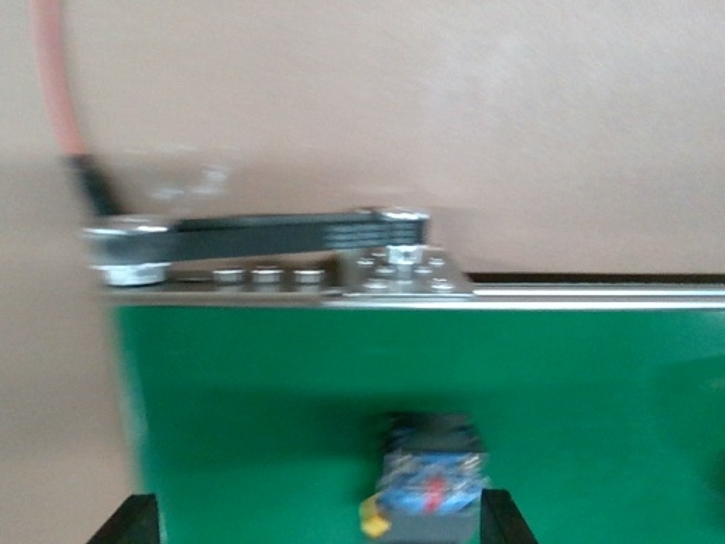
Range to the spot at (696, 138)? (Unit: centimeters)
25.2 centimeters.

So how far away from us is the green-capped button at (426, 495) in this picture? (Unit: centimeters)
19.3 centimeters.

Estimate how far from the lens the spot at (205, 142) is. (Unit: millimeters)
240 millimeters.

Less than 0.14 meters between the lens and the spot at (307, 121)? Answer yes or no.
No.

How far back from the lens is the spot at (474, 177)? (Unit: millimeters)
251 millimeters.

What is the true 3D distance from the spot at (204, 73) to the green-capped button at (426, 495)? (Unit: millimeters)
191 millimeters.

